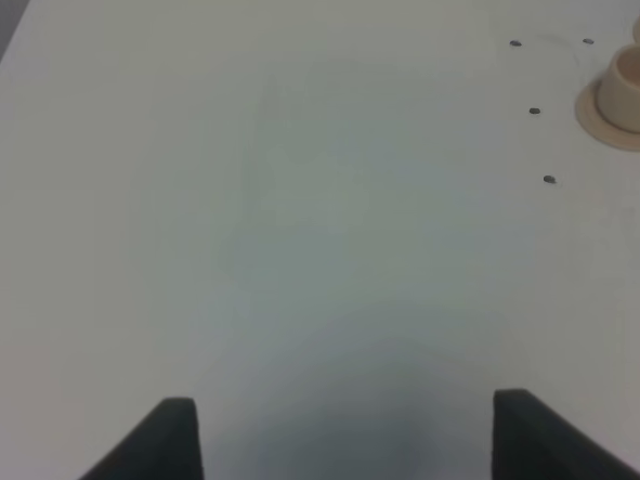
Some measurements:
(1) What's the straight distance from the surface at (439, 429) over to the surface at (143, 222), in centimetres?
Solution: 18.6 centimetres
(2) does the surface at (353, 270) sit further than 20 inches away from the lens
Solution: No
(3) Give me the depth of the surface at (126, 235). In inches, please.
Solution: 13.8 inches
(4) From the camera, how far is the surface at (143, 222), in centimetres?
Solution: 35.6 centimetres
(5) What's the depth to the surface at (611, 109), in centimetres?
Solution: 38.9 centimetres
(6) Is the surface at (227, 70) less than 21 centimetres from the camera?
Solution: No
